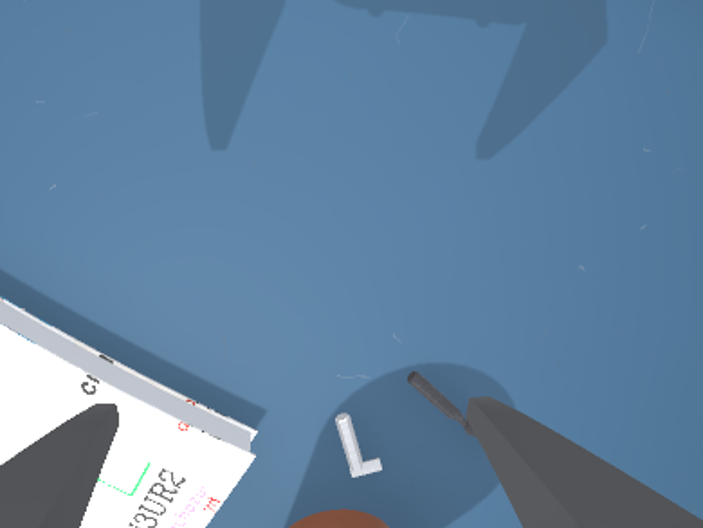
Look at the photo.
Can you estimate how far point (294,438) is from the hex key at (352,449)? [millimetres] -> 25 millimetres
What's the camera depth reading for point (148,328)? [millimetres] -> 192 millimetres
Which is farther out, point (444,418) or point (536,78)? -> Point (444,418)
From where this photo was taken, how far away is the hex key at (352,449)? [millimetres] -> 213 millimetres
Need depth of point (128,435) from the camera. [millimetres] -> 184 millimetres
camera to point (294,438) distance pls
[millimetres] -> 214 millimetres
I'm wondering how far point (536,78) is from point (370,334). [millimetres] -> 119 millimetres
